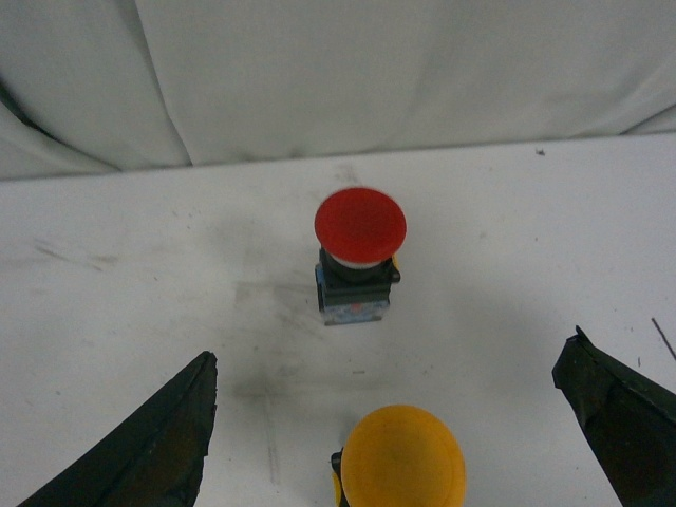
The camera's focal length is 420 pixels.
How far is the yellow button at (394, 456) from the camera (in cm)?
12.6
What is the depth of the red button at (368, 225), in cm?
17.1
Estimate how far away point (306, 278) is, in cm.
24.2
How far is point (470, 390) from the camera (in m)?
0.213
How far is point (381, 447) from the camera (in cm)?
12.7
